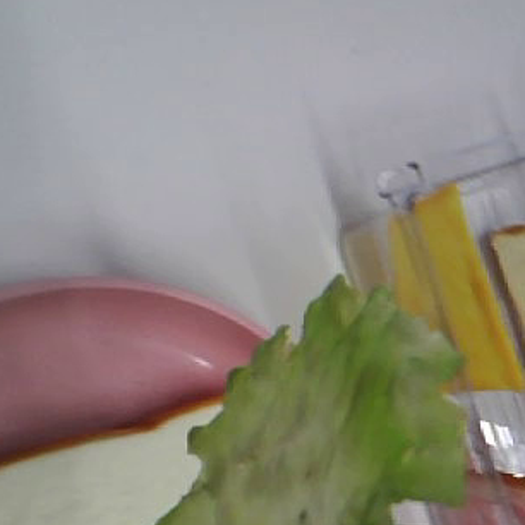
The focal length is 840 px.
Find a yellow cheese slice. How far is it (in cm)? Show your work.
Position in the image: (470, 311)
Edge pixels: (413, 207), (479, 389)
Apparent size = √((479 − 413)² + (389 − 207)²) = 194 px
Real size ≈ 7.5 cm
Depth = focal length × real size / apparent size = 840 × 7.5 / 194 = 32.5 cm
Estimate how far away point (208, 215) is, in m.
0.327
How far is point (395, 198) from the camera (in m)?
0.328
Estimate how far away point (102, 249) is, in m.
0.297
